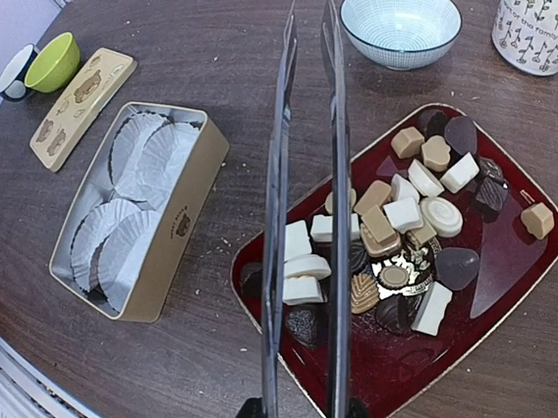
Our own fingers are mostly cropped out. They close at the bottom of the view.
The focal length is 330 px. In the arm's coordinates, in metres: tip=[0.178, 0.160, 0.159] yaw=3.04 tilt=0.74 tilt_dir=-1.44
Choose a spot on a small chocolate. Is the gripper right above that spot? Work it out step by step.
Small chocolate: at (433, 120)
Going straight down, the gripper lands at: (345, 365)
Offset right in the image: about 0.085 m
Offset up in the image: about 0.183 m
Image right, in the arm's axes = (cos(yaw), sin(yaw)) = (cos(3.04), sin(3.04)) = (-0.995, 0.101)
Image up, in the arm's axes = (-sin(yaw), cos(yaw)) = (-0.101, -0.995)
Move = offset right * image right + offset up * image up = 0.085 * (-0.995, 0.101) + 0.183 * (-0.101, -0.995) = (-0.103, -0.173) m
Target = tip + move = (0.178, 0.160) + (-0.103, -0.173) = (0.075, -0.013) m
Length of the move = sqrt((-0.103)^2 + (-0.173)^2) = 0.201 m
Lined up (within 0.02 m)? 0.201 >= 0.02, so no
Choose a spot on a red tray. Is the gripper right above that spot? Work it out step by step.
Red tray: at (394, 367)
Going straight down, the gripper lands at: (345, 365)
Offset right in the image: about 0.036 m
Offset up in the image: about -0.002 m
Image right, in the arm's axes = (cos(yaw), sin(yaw)) = (cos(3.04), sin(3.04)) = (-0.995, 0.101)
Image up, in the arm's axes = (-sin(yaw), cos(yaw)) = (-0.101, -0.995)
Move = offset right * image right + offset up * image up = 0.036 * (-0.995, 0.101) + (-0.002) * (-0.101, -0.995) = (-0.036, 0.006) m
Target = tip + move = (0.178, 0.160) + (-0.036, 0.006) = (0.142, 0.166) m
Length of the move = sqrt((-0.036)^2 + 0.006^2) = 0.036 m
Lined up (within 0.02 m)? 0.036 >= 0.02, so no
